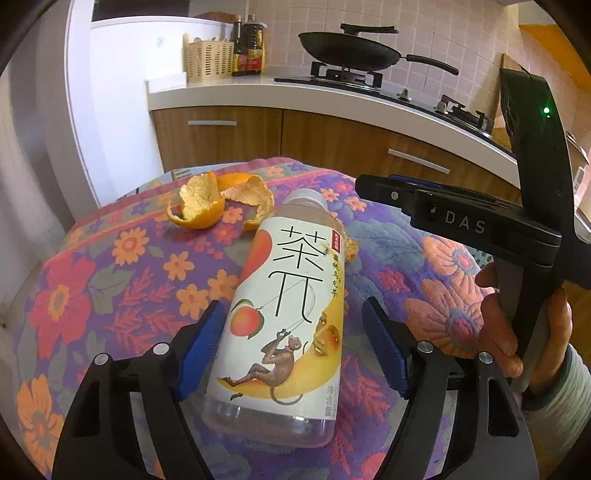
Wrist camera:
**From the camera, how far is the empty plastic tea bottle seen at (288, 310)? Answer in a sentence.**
Looking through the camera, the empty plastic tea bottle seen at (288, 310) is about 10.0 centimetres away.

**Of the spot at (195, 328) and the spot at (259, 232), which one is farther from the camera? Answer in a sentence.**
From the camera's viewpoint, the farther of the spot at (259, 232) and the spot at (195, 328) is the spot at (259, 232).

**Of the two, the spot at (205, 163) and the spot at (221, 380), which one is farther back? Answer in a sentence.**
Comparing the spot at (205, 163) with the spot at (221, 380), the object at greater depth is the spot at (205, 163).

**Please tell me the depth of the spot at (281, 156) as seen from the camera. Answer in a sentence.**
The spot at (281, 156) has a depth from the camera of 49.0 centimetres.

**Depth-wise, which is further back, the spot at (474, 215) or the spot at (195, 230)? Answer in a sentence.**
From the camera's viewpoint, the farther of the spot at (474, 215) and the spot at (195, 230) is the spot at (195, 230).

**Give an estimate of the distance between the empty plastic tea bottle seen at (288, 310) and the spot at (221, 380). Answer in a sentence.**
Measured point to point, the empty plastic tea bottle seen at (288, 310) and the spot at (221, 380) are 4.4 centimetres apart.

